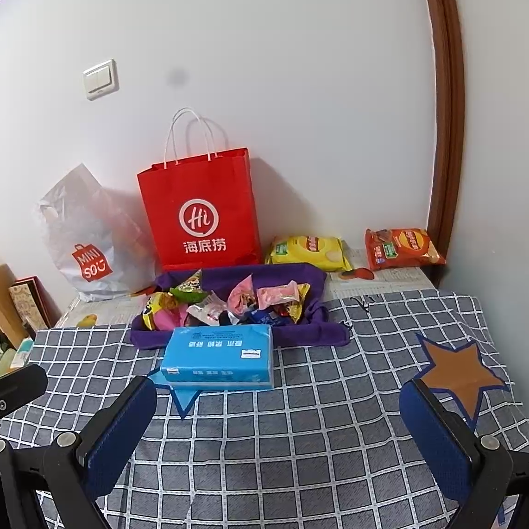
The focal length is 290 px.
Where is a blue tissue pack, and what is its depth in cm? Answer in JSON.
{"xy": [232, 357], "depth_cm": 37.4}
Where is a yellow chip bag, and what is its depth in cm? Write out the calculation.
Pixel: (323, 252)
Endpoints: (270, 251), (344, 254)
Size in pixels = √((344 - 270)² + (254 - 251)²) = 74 px
Real size ≈ 16.9 cm
Depth = focal length × real size / size in pixels = 290 × 16.9 / 74 = 66.2 cm
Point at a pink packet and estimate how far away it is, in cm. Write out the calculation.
Pixel: (268, 296)
Endpoints: (257, 299), (298, 290)
Size in pixels = √((298 - 257)² + (299 - 290)²) = 42 px
Real size ≈ 7.0 cm
Depth = focal length × real size / size in pixels = 290 × 7.0 / 42 = 48.3 cm
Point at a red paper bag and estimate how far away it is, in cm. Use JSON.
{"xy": [199, 202], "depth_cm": 53.4}
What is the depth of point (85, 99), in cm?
43.7
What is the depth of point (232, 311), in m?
0.474
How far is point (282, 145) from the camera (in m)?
0.567
